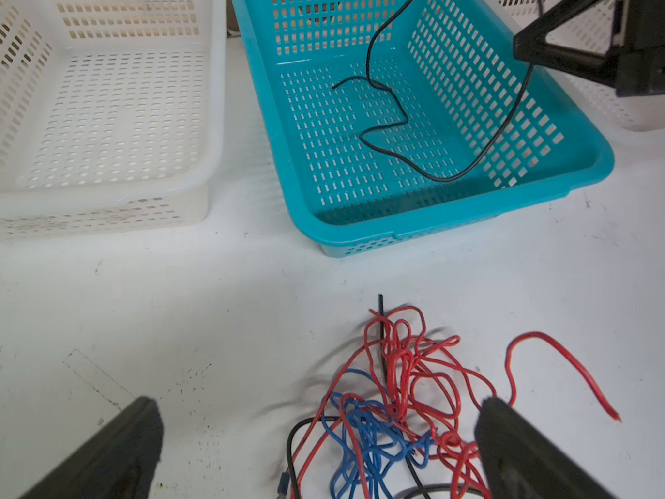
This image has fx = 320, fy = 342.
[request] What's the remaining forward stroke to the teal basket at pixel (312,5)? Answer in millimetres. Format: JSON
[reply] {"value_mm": 418}
